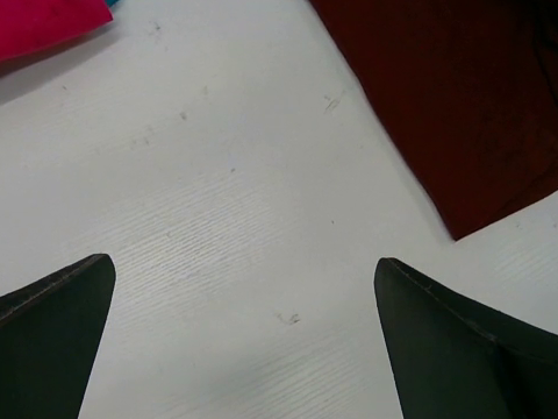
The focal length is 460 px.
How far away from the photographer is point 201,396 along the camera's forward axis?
340mm

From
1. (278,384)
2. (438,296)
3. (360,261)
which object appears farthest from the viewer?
(360,261)

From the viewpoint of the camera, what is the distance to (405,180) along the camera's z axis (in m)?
0.396

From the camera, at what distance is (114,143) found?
36.9 cm

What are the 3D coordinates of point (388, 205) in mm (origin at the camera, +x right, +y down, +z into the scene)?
(93, -3, 389)

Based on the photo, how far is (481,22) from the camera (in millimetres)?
434

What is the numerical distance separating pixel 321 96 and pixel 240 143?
0.278 ft

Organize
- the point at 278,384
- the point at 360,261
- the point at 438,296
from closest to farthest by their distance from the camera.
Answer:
the point at 438,296, the point at 278,384, the point at 360,261

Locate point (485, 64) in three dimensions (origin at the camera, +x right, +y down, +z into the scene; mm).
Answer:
(190, -134, 426)

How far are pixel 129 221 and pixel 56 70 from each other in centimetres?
14.5

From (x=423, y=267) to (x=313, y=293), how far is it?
3.80 inches

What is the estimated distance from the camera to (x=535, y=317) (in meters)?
0.387

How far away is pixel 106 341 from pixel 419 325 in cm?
29.1

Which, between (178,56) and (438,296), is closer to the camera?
(438,296)

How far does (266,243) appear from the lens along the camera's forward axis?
369 mm

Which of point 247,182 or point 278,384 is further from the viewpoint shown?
point 247,182

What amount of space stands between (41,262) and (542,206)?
425 mm

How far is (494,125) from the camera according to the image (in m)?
0.414

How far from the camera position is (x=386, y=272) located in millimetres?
139

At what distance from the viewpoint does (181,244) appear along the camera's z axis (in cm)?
36.0

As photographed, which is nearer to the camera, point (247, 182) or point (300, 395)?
point (300, 395)

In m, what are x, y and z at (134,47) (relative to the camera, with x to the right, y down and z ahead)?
(-0.125, -0.140, 0.388)

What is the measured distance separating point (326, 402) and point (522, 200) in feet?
0.793
